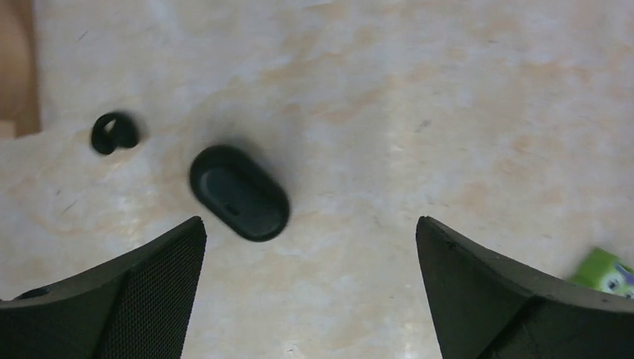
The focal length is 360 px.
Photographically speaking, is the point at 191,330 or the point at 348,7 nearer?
the point at 348,7

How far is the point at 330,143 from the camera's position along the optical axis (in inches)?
8.95

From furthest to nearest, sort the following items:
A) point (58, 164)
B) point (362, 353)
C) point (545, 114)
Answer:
point (362, 353), point (545, 114), point (58, 164)

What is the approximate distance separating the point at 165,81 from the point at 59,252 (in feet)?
0.415

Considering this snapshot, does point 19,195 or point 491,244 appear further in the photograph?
point 491,244

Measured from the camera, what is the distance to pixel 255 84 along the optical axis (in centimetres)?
21.2

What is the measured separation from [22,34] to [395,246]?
0.815ft

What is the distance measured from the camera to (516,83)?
0.772 ft

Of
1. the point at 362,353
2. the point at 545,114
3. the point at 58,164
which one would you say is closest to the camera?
the point at 58,164

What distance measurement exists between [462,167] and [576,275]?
0.135 m

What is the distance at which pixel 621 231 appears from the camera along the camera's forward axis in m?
0.278

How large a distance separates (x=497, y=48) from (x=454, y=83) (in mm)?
35

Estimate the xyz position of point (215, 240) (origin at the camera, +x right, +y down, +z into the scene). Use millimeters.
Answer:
(-66, 39, 232)

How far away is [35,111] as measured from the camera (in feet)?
0.637

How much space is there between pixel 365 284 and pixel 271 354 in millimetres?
86

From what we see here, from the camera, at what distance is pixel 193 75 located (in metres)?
0.205

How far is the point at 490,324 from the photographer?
8.9 centimetres

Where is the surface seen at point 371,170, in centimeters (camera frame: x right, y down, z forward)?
(3.6, -0.6, 23.6)

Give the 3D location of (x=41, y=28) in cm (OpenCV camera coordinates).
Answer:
(-14.8, -8.1, 18.8)

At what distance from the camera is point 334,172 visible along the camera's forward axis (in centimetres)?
23.2

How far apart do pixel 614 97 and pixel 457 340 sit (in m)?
0.239

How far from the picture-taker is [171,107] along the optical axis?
0.682ft

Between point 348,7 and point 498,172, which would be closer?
point 348,7
